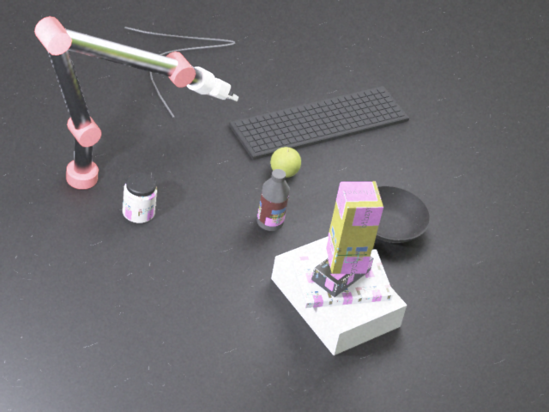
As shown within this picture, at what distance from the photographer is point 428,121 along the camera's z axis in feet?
11.244

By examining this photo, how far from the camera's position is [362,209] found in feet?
8.892

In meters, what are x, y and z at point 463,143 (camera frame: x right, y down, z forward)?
(0.464, -0.152, 3.384)

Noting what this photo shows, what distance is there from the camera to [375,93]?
3.451m

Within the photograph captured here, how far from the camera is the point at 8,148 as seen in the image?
3.161 m

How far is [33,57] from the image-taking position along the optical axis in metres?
3.405

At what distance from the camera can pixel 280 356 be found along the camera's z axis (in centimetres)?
282.5

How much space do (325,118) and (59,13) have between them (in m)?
0.755

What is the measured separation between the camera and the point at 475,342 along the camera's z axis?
292.4 centimetres

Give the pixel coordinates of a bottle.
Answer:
(274, 202)

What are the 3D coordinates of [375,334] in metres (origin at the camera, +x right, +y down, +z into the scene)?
(0.211, 0.268, 2.886)

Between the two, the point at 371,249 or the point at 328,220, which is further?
the point at 328,220

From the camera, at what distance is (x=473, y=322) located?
2.963 m

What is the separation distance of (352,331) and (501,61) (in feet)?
3.710

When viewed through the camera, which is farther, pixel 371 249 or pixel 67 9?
pixel 67 9

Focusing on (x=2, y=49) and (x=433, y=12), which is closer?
(x=2, y=49)

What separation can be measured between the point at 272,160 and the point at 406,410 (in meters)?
0.717

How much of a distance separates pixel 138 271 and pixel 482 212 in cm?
83.1
